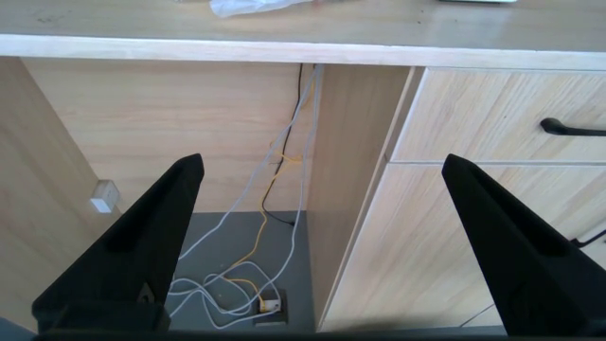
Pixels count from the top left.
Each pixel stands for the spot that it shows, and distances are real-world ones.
How distant is pixel (14, 180) from pixel (344, 299)?
82.5 cm.
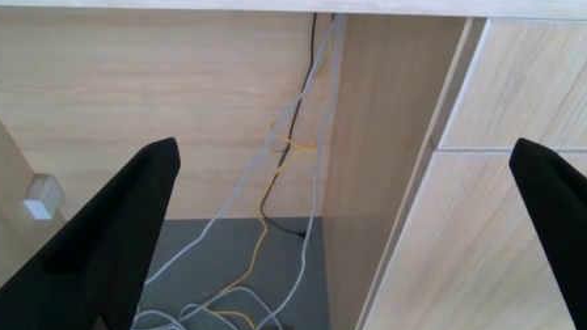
How distant is pixel (443, 216) from pixel (275, 292)?
73.7 cm.
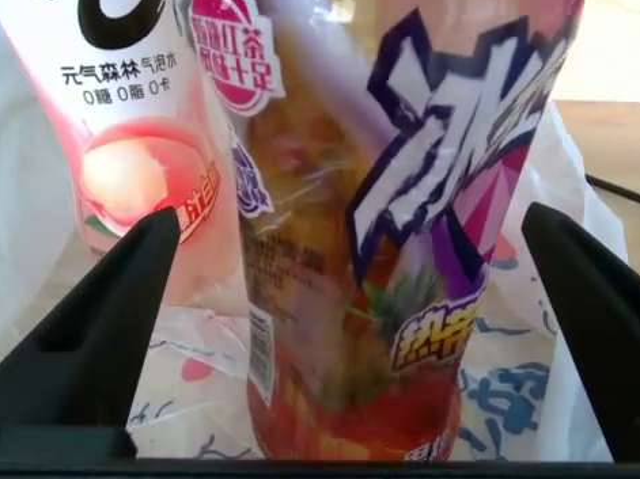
How distant is pixel (194, 219) from pixel (302, 240)?
11.5 cm.
